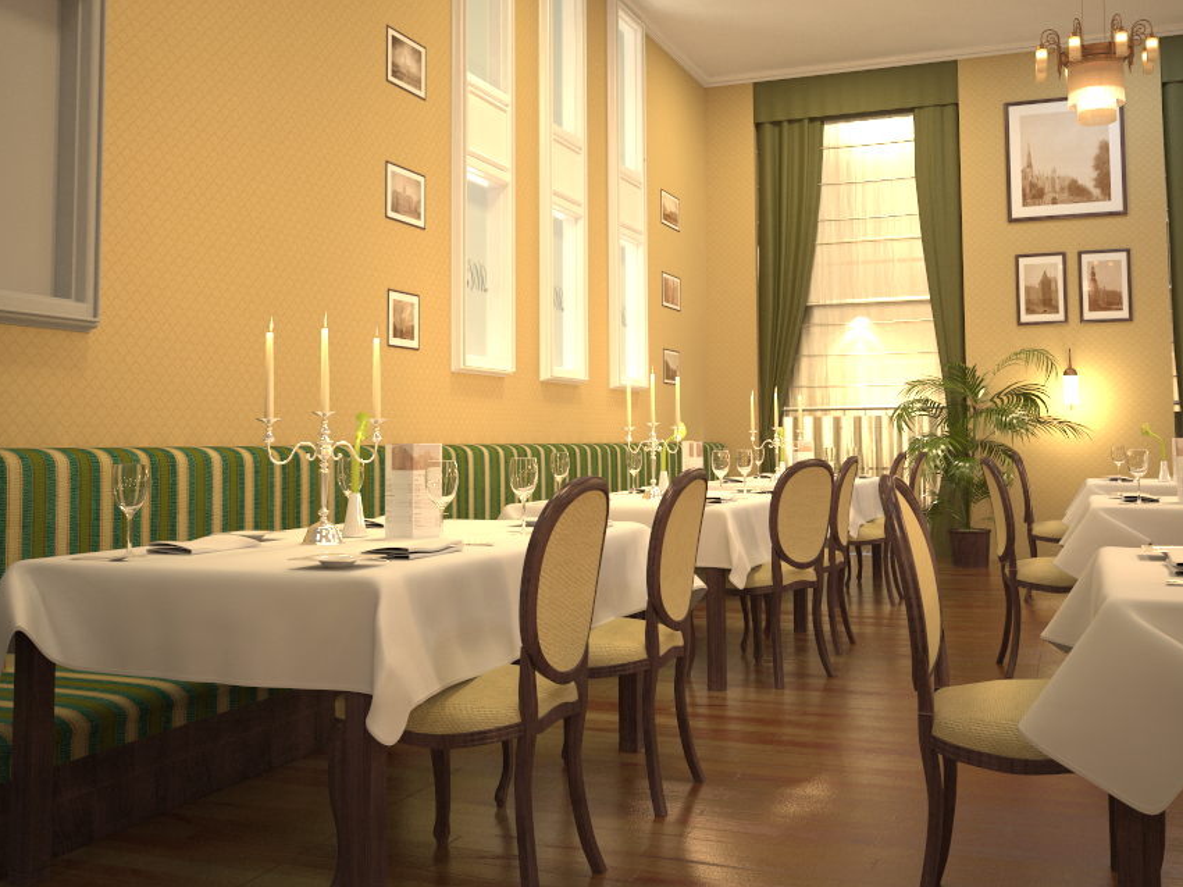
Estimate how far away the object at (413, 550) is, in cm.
305.1
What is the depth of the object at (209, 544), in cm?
322.9
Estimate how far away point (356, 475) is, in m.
3.668
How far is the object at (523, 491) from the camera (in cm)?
369.9
